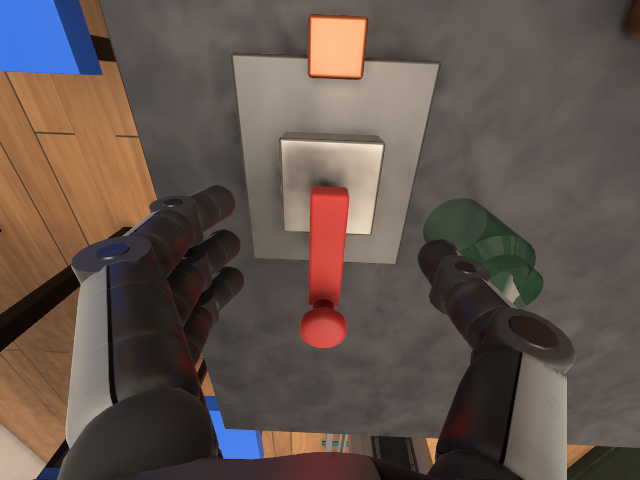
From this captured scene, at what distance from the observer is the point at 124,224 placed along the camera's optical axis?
108.5 centimetres

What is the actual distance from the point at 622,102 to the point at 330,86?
0.179m

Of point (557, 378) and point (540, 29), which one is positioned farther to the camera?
point (540, 29)

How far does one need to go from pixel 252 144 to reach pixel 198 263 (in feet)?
0.279

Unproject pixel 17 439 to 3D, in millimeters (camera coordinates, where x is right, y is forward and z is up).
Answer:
(-2390, 2098, -1576)

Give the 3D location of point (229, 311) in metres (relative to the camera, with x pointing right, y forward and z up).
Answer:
(-0.089, 0.260, -0.070)

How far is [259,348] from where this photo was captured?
28.8cm

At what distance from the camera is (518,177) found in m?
0.186

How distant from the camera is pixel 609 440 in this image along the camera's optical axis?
37.0cm

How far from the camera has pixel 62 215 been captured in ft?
3.515

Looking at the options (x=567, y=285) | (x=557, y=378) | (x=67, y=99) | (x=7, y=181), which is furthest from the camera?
(x=7, y=181)

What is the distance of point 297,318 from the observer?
26.3 centimetres

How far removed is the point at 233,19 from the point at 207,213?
0.117m

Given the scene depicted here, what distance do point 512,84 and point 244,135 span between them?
6.38 inches

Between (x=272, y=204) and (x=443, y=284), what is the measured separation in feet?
0.382

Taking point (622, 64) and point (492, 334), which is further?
point (622, 64)

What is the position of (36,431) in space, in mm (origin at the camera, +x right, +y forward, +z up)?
(-2169, 2032, -1465)

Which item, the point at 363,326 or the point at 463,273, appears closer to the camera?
the point at 463,273

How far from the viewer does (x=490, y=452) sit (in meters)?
0.053

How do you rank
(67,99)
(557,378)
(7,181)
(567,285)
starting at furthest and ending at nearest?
1. (7,181)
2. (67,99)
3. (567,285)
4. (557,378)

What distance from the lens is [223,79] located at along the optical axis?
16.0cm

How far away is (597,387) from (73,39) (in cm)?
83.2

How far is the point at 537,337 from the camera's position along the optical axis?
7.8 cm
